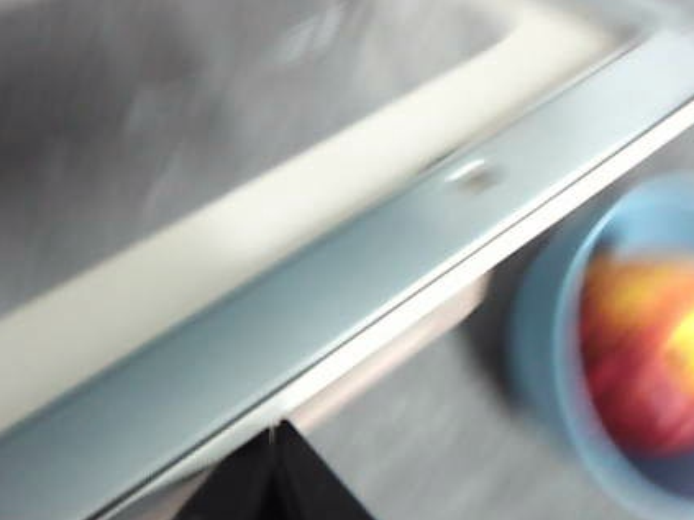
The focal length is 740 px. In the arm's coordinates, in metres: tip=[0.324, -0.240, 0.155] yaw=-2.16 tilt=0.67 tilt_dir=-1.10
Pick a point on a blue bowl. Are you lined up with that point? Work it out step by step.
Blue bowl: pixel (675, 212)
Where the gripper would land, going straight down: (130, 432)
Error right in the picture: about 0.202 m
Error up in the picture: about 0.082 m
Picture right, in the arm's axes = (cos(yaw), sin(yaw)) = (cos(-2.16), sin(-2.16)) = (-0.556, -0.831)
Picture up, in the arm's axes = (-sin(yaw), cos(yaw)) = (0.831, -0.556)
Move = error right * picture right + error up * picture up = 0.202 * (-0.556, -0.831) + 0.082 * (0.831, -0.556) = (-0.044, -0.213) m
New position = tip + move = (0.324, -0.240) + (-0.044, -0.213) = (0.280, -0.453) m
Length of the move = sqrt((-0.044)^2 + (-0.213)^2) = 0.217 m
Lined up (within 0.02 m)? 0.217 >= 0.02, so no
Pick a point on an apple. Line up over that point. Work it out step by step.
Apple: pixel (666, 342)
Where the gripper would land, going straight down: (130, 432)
Error right in the picture: about 0.170 m
Error up in the picture: about 0.028 m
Picture right, in the arm's axes = (cos(yaw), sin(yaw)) = (cos(-2.16), sin(-2.16)) = (-0.556, -0.831)
Picture up, in the arm's axes = (-sin(yaw), cos(yaw)) = (0.831, -0.556)
Move = error right * picture right + error up * picture up = 0.170 * (-0.556, -0.831) + 0.028 * (0.831, -0.556) = (-0.071, -0.157) m
New position = tip + move = (0.324, -0.240) + (-0.071, -0.157) = (0.253, -0.397) m
Length of the move = sqrt((-0.071)^2 + (-0.157)^2) = 0.172 m
Lined up before moving (within 0.02 m)? 0.172 >= 0.02, so no
